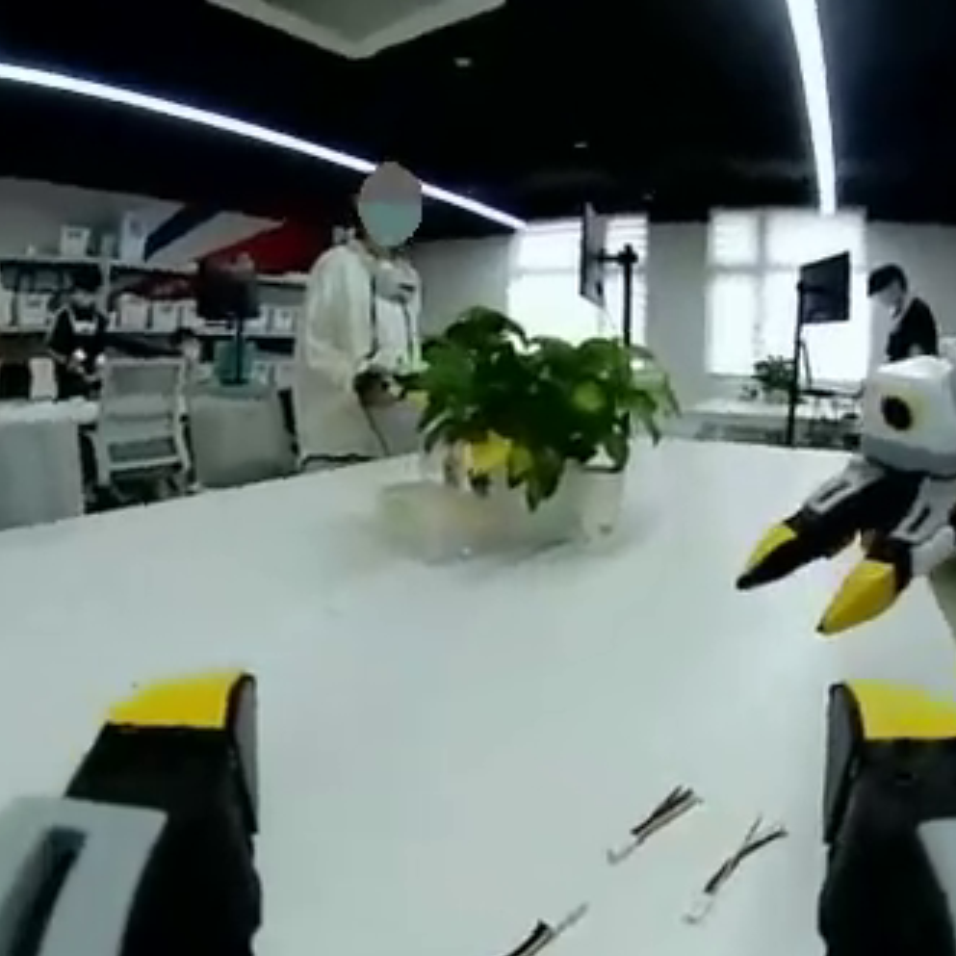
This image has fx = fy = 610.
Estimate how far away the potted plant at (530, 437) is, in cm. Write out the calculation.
Real span ≈ 21.4 cm
Edges: (517, 495), (554, 340)
Apparent span = √((554 − 517)² + (495 − 340)²) = 159 px
Depth = focal length × real span ÷ apparent span = 610 × 21.4 ÷ 159 = 82.1 cm
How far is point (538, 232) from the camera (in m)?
5.834
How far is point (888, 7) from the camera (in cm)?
222.1
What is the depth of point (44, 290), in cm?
371.3
